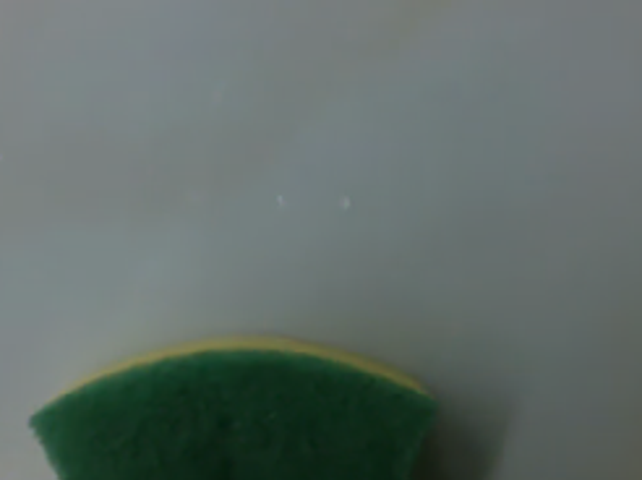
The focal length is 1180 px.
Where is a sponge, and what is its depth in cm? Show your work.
Location: (233, 447)
Opposite edges: (53, 465), (411, 465)
Size in pixels = 411 - 53 = 358 px
Physical size: about 5.6 cm
Depth = focal length * physical size / size in pixels = 1180 * 5.6 / 358 = 18.5 cm
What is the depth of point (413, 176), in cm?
26.0
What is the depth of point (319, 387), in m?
0.187
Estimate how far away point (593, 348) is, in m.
0.262
